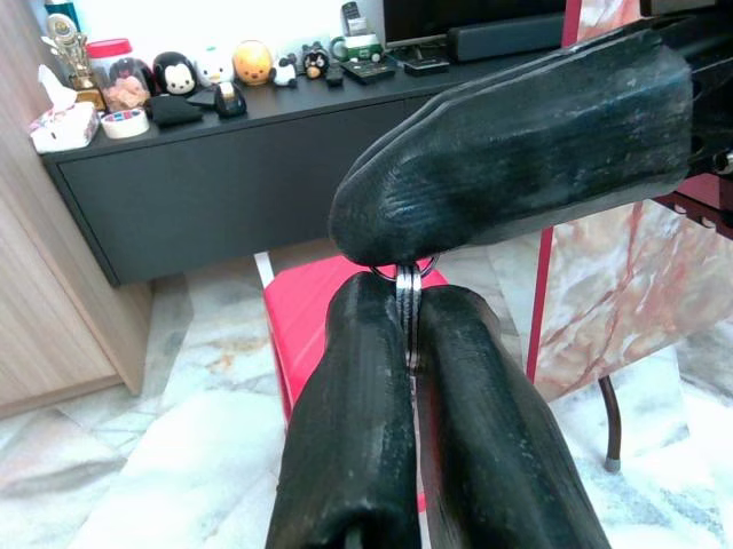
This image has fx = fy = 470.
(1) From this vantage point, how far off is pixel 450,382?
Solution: Roughly 68 mm.
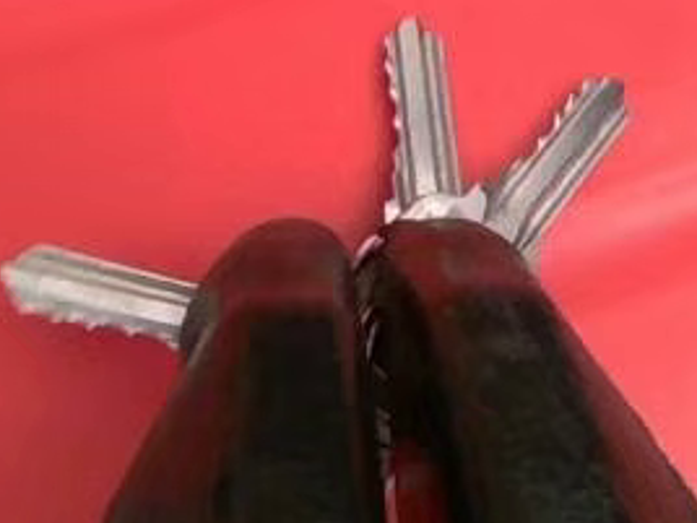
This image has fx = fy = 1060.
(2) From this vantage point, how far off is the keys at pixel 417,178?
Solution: Roughly 109 mm.
